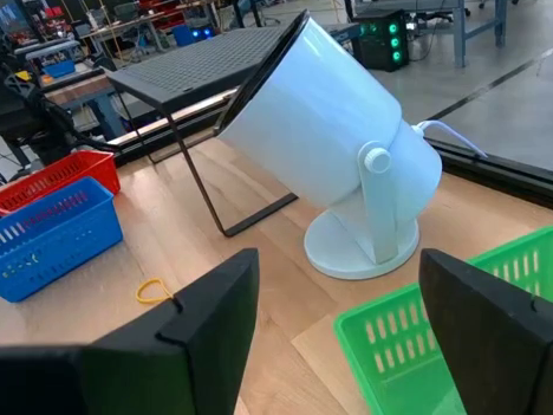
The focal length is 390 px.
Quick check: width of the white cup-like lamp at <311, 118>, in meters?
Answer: 0.098 meters
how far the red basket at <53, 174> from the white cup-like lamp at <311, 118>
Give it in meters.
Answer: 0.525 meters
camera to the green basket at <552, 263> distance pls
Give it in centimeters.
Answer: 23.5 centimeters
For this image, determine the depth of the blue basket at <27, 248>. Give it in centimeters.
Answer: 38.3 centimeters
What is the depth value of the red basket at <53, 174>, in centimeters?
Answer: 58.4 centimeters
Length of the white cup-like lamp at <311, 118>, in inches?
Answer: 7.7 inches
